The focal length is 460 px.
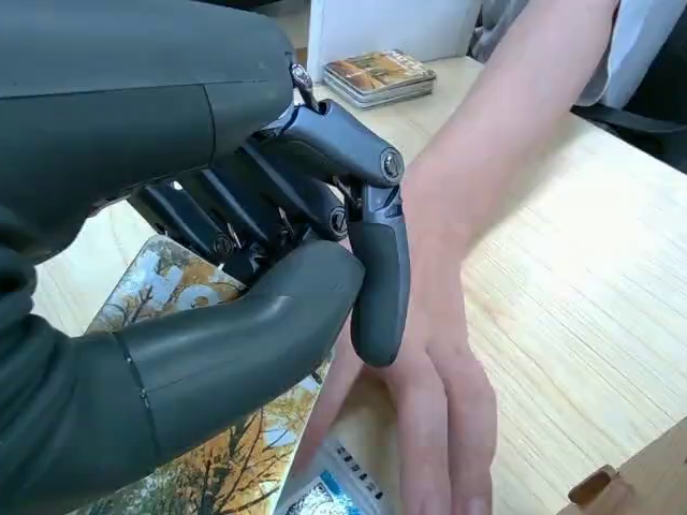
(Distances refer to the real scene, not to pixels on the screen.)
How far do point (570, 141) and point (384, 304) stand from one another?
33.9cm

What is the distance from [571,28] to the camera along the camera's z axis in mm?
297

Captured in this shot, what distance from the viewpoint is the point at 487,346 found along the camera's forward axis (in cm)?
22.3

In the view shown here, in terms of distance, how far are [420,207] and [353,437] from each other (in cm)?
11.5

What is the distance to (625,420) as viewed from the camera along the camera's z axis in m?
0.201

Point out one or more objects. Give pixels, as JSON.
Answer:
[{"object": "card", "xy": [212, 472]}]

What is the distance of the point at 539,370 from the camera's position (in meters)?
0.216

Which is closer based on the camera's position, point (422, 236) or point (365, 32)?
point (422, 236)

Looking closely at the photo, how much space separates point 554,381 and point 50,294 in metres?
0.238

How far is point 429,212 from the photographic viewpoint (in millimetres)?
234

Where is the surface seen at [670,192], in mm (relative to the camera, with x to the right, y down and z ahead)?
(257, -51, 348)

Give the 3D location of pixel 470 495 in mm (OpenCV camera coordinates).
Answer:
(43, 81, 153)

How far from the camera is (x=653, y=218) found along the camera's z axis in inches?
12.71

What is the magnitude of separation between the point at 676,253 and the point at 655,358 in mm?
106

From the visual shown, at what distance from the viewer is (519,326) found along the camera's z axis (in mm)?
235

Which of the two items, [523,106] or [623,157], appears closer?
[523,106]

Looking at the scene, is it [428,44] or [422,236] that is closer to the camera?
[422,236]

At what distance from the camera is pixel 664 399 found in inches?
8.31
